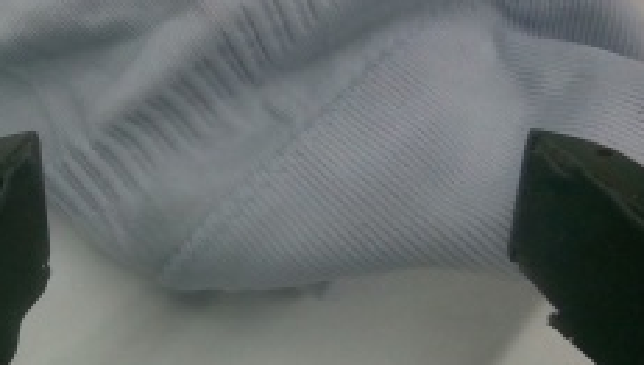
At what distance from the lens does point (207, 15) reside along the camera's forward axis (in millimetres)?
122

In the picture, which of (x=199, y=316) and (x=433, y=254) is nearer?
(x=433, y=254)

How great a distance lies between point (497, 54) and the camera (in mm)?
148

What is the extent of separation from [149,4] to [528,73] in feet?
0.283

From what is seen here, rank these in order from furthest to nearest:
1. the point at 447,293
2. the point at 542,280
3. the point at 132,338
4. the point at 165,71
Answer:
1. the point at 447,293
2. the point at 132,338
3. the point at 165,71
4. the point at 542,280

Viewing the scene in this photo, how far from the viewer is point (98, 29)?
5.00 inches

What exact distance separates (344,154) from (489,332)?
7.6 centimetres

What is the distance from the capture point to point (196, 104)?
0.424 ft

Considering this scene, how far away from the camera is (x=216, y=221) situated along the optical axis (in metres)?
0.128

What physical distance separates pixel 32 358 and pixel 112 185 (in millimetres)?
47

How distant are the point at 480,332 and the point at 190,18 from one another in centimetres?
11.5

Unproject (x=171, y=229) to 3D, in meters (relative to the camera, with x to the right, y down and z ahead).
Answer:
(-0.033, 0.010, 0.130)

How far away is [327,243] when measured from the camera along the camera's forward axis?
0.131m

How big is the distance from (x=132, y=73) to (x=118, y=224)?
0.035 m

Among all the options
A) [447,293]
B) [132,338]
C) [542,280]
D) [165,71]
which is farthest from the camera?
[447,293]

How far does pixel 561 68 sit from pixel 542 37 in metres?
0.015

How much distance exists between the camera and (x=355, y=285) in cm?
17.2

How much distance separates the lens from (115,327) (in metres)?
0.148

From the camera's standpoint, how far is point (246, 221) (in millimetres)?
128

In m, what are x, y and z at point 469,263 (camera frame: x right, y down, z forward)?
(0.028, 0.015, 0.125)

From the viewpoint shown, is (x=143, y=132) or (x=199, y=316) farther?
(x=199, y=316)

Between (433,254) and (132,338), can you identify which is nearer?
(433,254)

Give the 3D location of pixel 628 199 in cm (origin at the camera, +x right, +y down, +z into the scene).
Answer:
(3.7, 0.2, 8.1)
